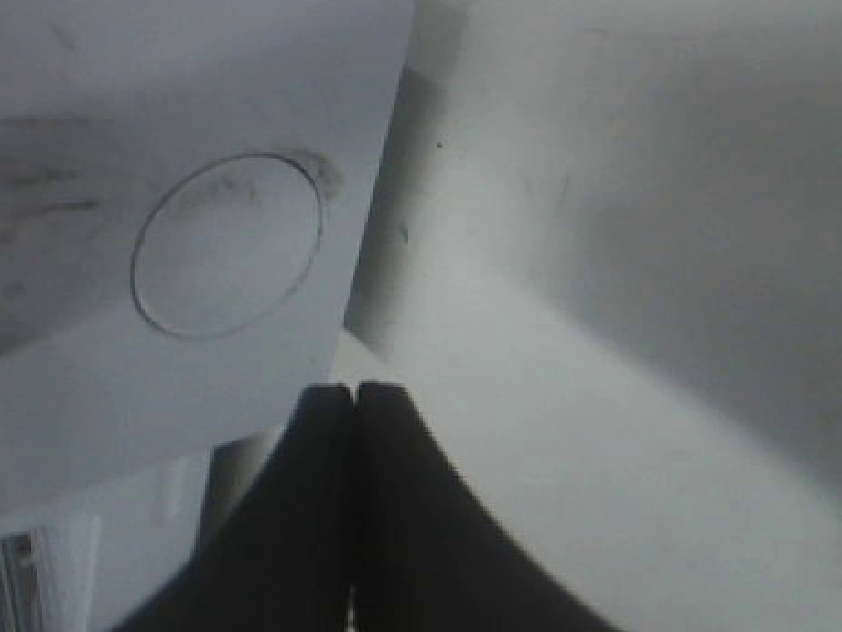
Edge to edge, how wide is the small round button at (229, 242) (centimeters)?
About 3.4 cm.
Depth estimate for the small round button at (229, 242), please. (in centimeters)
About 14.9 cm.
